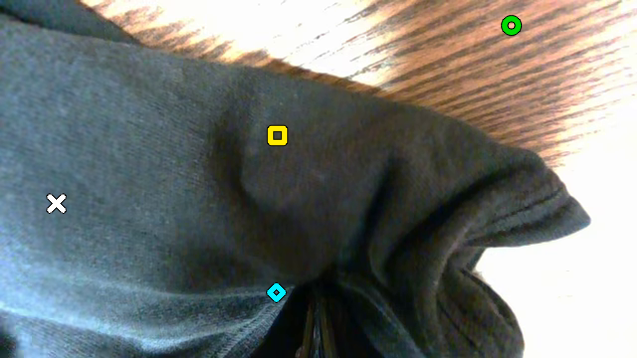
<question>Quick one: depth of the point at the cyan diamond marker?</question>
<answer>9.4 cm.</answer>
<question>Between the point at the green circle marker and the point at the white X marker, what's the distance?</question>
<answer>11.1 cm.</answer>
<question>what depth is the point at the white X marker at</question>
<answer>8.1 cm.</answer>
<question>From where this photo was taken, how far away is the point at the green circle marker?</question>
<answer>6.3 cm.</answer>
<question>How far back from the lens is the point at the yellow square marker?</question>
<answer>7.7 cm.</answer>
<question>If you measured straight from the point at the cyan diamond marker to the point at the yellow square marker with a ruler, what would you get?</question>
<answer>4.7 cm.</answer>
